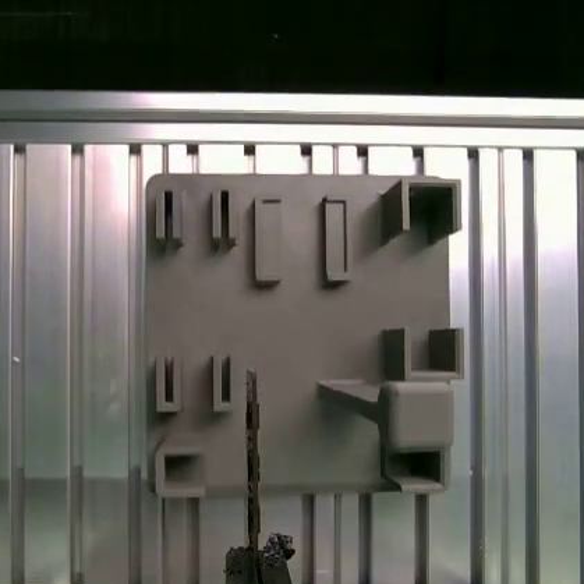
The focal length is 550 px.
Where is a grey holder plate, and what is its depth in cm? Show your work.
Pixel: (282, 275)
Edge pixels: (303, 176), (303, 492)
Size in pixels = 492 − 176 = 316 px
Real size ≈ 21.6 cm
Distance = focal length × real size / size in pixels = 550 × 21.6 / 316 = 37.6 cm
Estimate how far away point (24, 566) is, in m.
0.37
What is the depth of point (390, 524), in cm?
38.2
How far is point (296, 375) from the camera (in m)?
0.38
